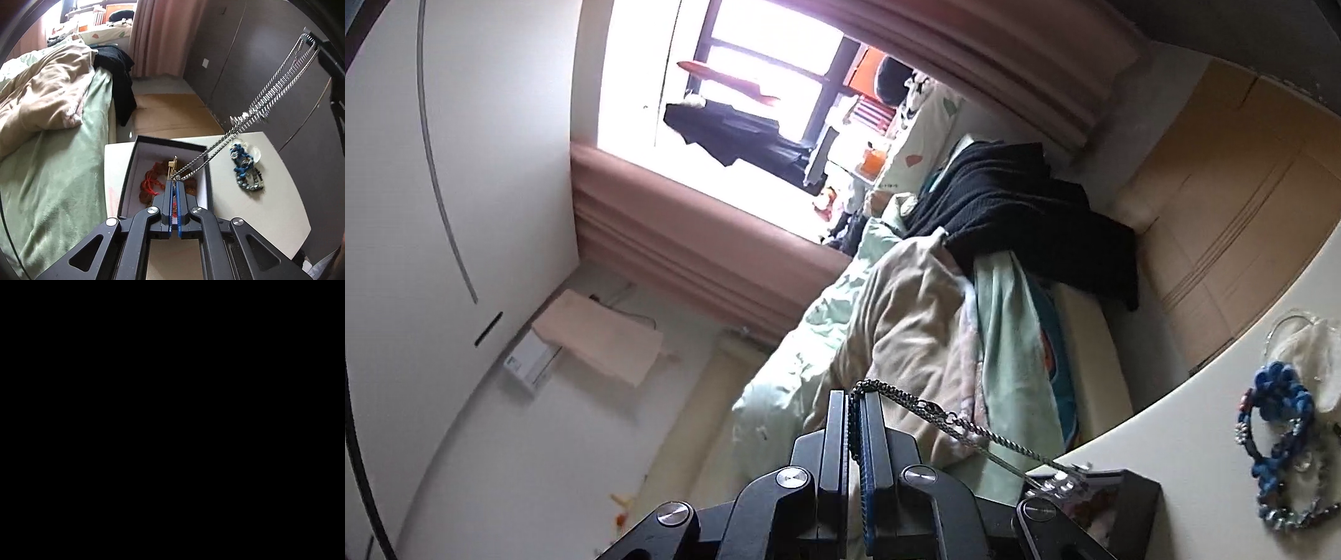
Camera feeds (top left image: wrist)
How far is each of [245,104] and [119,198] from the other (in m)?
0.896

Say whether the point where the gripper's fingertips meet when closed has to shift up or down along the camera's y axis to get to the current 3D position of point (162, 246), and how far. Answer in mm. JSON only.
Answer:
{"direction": "down", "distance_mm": 96}

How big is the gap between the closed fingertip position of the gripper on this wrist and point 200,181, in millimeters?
68

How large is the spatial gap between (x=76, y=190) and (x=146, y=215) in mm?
166

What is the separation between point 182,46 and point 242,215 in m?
1.536

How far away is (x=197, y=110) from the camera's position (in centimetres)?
113.0

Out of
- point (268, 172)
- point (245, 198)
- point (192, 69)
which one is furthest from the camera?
point (192, 69)

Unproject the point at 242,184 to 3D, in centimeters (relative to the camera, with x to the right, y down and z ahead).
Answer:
(13.0, 6.6, 22.3)

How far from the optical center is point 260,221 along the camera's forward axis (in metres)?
0.183

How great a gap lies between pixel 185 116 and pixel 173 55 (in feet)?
2.604

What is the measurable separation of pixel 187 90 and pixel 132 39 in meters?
0.811

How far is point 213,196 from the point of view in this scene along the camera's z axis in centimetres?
20.6

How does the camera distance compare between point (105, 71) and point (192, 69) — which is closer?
point (105, 71)

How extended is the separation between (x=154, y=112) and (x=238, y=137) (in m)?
0.807

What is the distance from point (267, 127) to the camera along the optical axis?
62.9 cm

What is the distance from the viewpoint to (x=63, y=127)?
21.0 centimetres

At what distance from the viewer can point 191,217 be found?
0.238 ft

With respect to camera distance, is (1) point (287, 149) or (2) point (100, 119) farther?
(1) point (287, 149)

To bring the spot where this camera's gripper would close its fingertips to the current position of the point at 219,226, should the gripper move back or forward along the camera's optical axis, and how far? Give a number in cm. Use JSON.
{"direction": "back", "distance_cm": 6.7}

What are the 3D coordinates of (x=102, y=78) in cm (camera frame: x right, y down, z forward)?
(-26.8, -26.6, 39.4)

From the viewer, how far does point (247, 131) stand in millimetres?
788

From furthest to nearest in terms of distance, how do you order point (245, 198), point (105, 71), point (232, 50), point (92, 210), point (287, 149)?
point (232, 50), point (287, 149), point (105, 71), point (245, 198), point (92, 210)

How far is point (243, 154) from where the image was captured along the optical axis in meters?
0.259

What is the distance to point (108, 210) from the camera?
0.518 feet

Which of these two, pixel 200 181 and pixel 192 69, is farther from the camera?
pixel 192 69

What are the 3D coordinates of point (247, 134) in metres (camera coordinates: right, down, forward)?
(0.205, -0.043, 0.327)

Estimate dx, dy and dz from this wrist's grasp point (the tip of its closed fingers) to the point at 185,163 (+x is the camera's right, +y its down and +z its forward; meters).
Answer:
(0.021, -0.011, 0.090)
